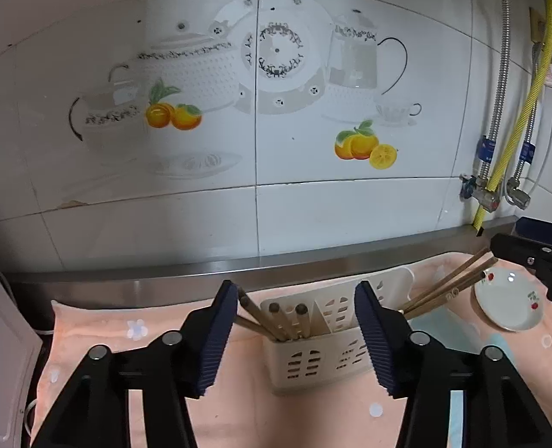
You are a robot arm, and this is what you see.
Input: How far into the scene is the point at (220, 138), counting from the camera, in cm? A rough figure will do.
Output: about 29 centimeters
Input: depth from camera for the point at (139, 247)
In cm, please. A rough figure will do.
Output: about 34 centimeters
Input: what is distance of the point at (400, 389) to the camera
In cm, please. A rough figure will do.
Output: about 7 centimeters
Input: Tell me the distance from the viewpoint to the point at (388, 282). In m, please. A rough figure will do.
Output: about 0.32 meters
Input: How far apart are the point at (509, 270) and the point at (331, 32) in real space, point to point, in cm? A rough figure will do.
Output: about 60 centimeters
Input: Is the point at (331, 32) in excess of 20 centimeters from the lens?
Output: yes
